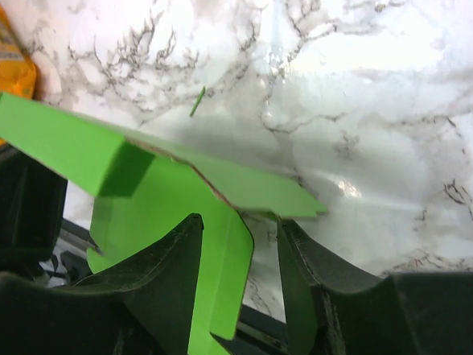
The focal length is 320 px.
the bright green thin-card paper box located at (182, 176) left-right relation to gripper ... left
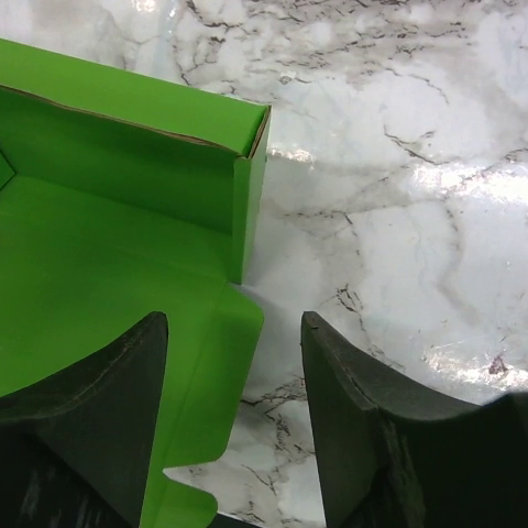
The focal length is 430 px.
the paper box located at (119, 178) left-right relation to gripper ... left
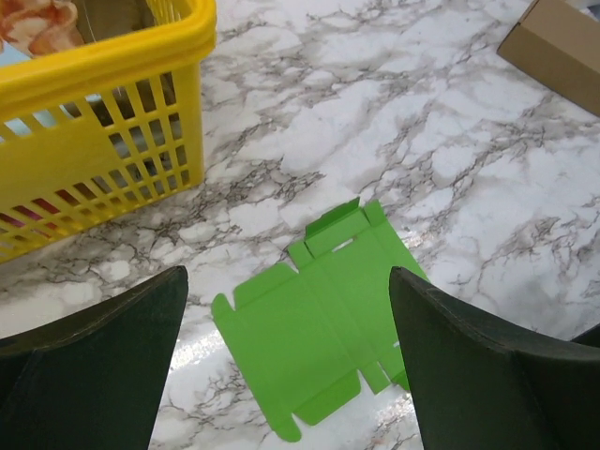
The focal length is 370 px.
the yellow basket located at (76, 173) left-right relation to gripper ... left
